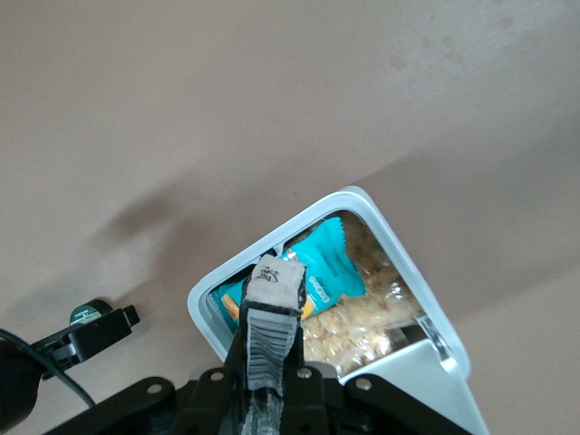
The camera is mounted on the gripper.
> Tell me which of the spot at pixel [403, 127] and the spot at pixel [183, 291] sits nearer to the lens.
spot at pixel [403, 127]
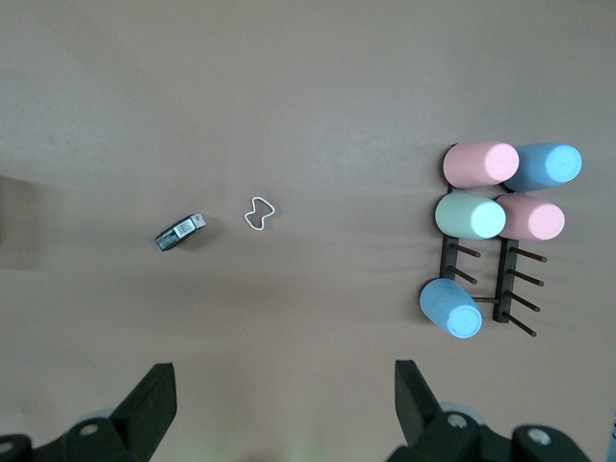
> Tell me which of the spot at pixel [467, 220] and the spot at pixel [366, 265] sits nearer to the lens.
spot at pixel [467, 220]
